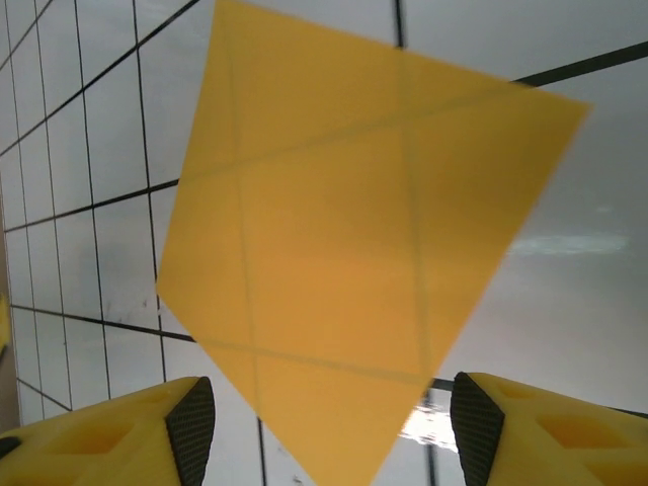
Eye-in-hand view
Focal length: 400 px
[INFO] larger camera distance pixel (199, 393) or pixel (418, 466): pixel (418, 466)
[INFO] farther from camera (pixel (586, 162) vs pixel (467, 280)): pixel (467, 280)
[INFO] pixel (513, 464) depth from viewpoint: 64mm
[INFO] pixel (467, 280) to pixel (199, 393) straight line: 95mm
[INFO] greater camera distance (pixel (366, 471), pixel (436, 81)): pixel (366, 471)
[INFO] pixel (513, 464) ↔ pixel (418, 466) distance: 105mm
